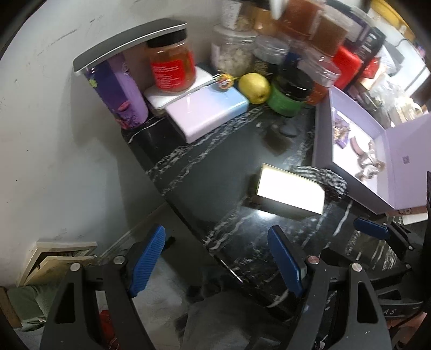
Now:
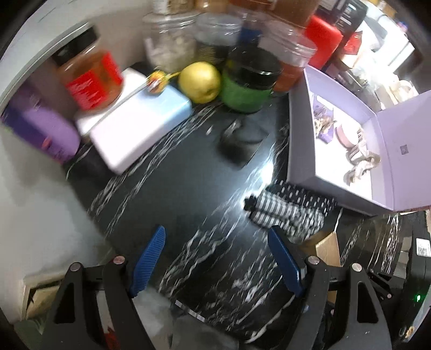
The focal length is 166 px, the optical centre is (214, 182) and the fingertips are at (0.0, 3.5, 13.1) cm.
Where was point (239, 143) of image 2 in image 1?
[281, 135]
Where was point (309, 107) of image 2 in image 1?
[331, 118]
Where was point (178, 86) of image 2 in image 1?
[239, 88]
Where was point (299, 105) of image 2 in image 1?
[324, 116]
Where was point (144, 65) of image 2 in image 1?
[208, 66]
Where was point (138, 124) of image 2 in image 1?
[209, 109]
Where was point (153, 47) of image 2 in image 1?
[220, 53]
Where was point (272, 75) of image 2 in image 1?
[306, 91]
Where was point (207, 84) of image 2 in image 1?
[262, 90]
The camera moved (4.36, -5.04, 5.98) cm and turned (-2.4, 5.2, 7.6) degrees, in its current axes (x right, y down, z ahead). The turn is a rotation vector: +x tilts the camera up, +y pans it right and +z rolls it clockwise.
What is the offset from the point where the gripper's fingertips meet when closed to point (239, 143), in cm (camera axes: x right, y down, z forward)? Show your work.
In image 1: (281, 135)
Lens distortion: too large to triangulate
Depth by eye ≈ 17.6 cm
Right of the camera ≈ 2.7 cm
Down from the camera ≈ -4.3 cm
From the fingertips = (right, down, depth) − fingertips = (2.7, -4.3, 17.6) − (0.0, 3.5, 13.1) = (2.7, -7.8, 4.5) cm
Between the fingers? no
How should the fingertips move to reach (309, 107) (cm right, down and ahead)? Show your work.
In image 1: (331, 118)
Lens distortion: too large to triangulate
Depth by eye ≈ 17.6 cm
Right of the camera ≈ 12.5 cm
Down from the camera ≈ -9.9 cm
From the fingertips = (right, down, depth) − fingertips = (12.5, -9.9, 17.6) − (0.0, 3.5, 13.1) = (12.5, -13.4, 4.5) cm
Between the fingers? no
